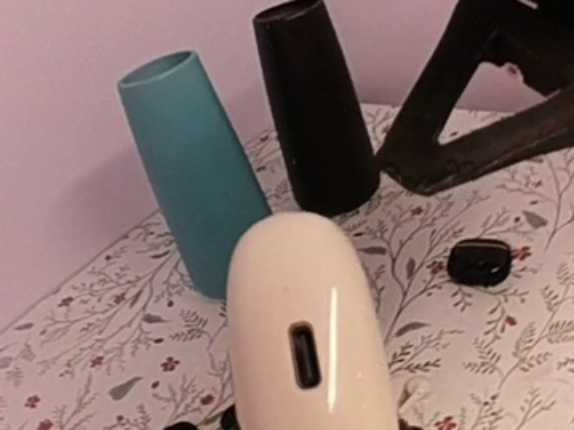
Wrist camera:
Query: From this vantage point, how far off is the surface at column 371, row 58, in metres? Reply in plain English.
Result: From the lens, the surface at column 371, row 58 is about 0.807 m away.
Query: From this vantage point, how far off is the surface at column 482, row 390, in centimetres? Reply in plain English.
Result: Measured from the camera, the surface at column 482, row 390 is 33.9 cm away.
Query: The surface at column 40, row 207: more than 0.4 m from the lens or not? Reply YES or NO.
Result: YES
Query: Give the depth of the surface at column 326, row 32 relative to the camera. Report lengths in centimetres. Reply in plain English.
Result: The surface at column 326, row 32 appears at a camera distance of 48.6 cm.
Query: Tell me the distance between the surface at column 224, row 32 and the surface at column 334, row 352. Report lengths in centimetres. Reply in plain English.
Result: In the real scene, the surface at column 224, row 32 and the surface at column 334, row 352 are separated by 71.4 cm, point to point.
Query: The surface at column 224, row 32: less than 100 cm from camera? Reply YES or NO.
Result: YES
